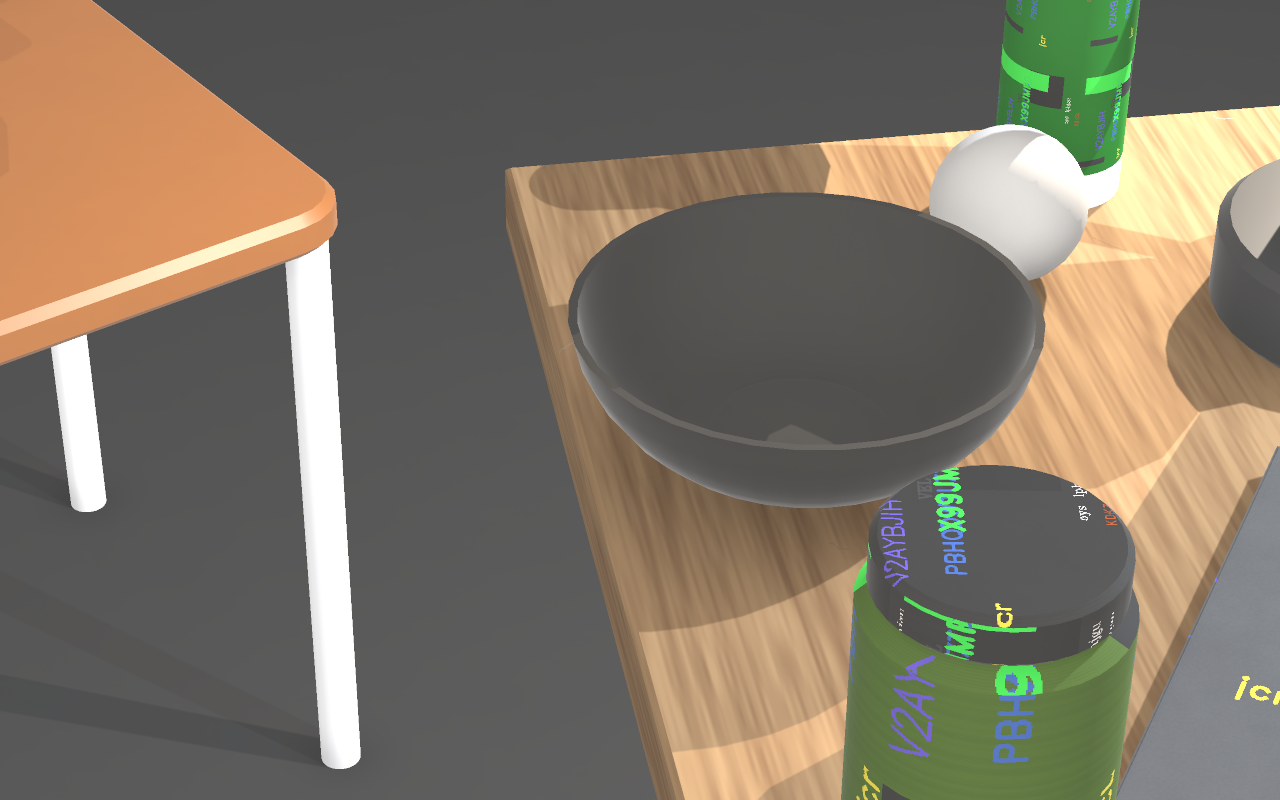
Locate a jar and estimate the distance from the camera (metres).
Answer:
[991,642], 0.678 metres

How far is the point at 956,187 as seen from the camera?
3.365 ft

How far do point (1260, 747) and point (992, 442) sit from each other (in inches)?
6.97

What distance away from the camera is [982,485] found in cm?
71.8

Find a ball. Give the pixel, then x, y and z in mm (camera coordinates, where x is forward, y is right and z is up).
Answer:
(1014, 195), at (1016, 131, 71)

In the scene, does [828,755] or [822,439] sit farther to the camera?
[822,439]

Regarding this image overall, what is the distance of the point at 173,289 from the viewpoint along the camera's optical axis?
5.799 ft

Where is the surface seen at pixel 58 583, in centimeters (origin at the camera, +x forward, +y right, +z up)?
(224.6, -44.8, -14.1)

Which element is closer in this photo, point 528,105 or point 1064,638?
point 1064,638

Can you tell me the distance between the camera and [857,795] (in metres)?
0.73

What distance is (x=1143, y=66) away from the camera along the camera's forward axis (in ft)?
9.71

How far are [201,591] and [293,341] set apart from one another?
1.394ft

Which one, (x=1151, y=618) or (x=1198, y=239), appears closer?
(x=1151, y=618)

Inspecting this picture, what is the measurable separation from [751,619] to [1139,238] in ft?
0.89

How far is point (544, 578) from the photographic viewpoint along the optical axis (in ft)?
7.40

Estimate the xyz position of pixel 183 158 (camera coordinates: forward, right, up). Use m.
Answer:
(1.867, -0.292, 0.155)

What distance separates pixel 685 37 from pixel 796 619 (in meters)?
2.16

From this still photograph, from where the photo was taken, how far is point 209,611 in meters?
2.22

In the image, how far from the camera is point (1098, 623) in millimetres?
684
